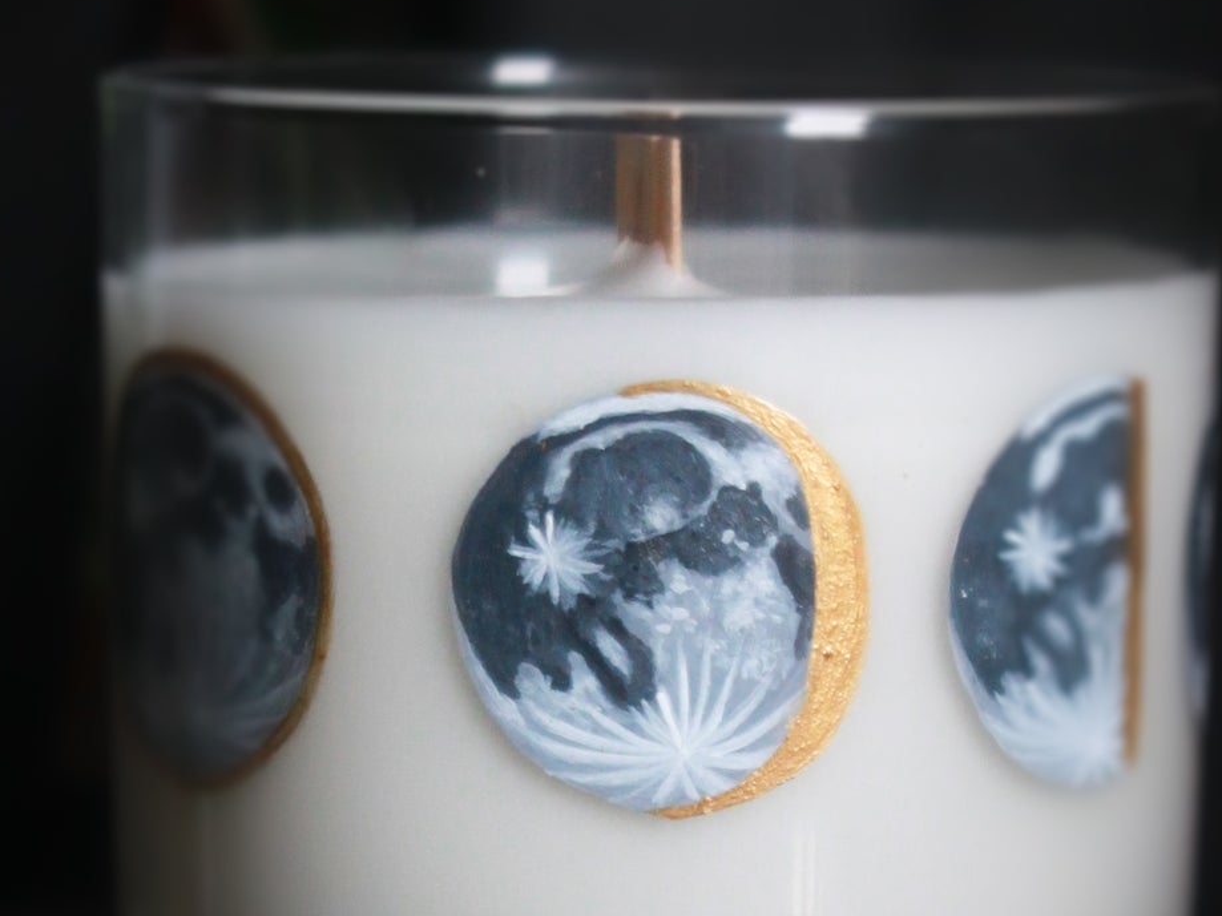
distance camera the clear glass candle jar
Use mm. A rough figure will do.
353 millimetres.
